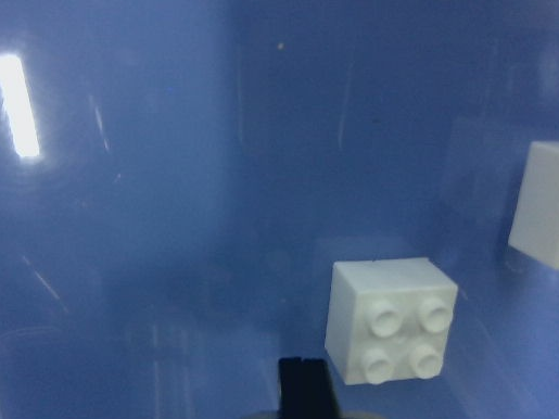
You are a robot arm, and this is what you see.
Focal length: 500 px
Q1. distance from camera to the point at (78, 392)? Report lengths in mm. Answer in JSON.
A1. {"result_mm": 154}

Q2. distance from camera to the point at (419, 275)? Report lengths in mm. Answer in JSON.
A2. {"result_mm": 153}

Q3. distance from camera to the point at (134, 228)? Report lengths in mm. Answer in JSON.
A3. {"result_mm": 140}

